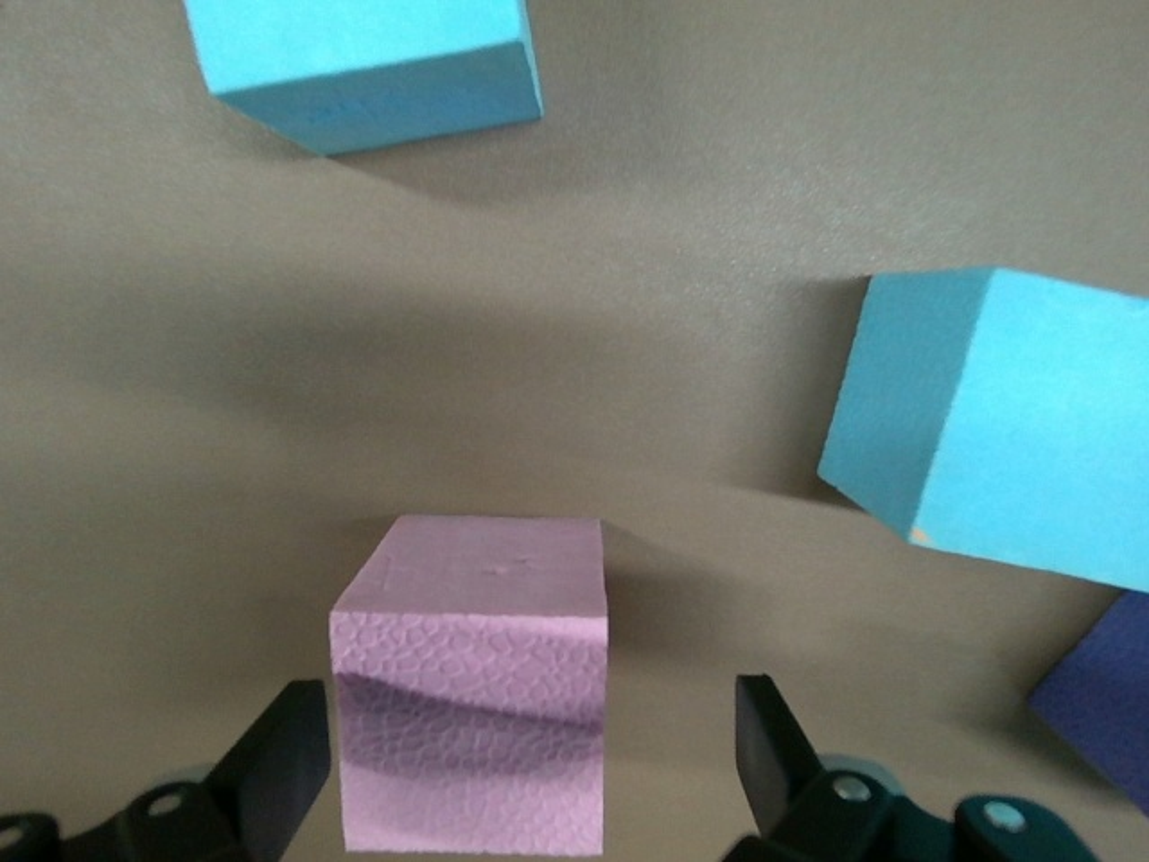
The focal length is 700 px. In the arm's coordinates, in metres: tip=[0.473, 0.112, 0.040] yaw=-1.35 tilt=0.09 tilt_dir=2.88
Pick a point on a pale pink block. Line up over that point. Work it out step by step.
Pale pink block: pixel (471, 685)
Spot straight below the gripper: (533, 686)
Offset right in the picture ≈ -0.010 m
Offset up in the picture ≈ 0.014 m
Picture right, in the arm's axes = (cos(yaw), sin(yaw)) = (cos(-1.35), sin(-1.35)) = (0.219, -0.976)
Picture up, in the arm's axes = (-sin(yaw), cos(yaw)) = (0.976, 0.219)
Move = offset right × picture right + offset up × picture up = -0.010 × (0.219, -0.976) + 0.014 × (0.976, 0.219) = (0.011, 0.013) m
New position = tip + move = (0.473, 0.112) + (0.011, 0.013) = (0.484, 0.125) m
Length of the move = √(0.011² + 0.013²) = 0.017 m
Lined up already (within 0.02 m)? 0.017 < 0.02, so yes
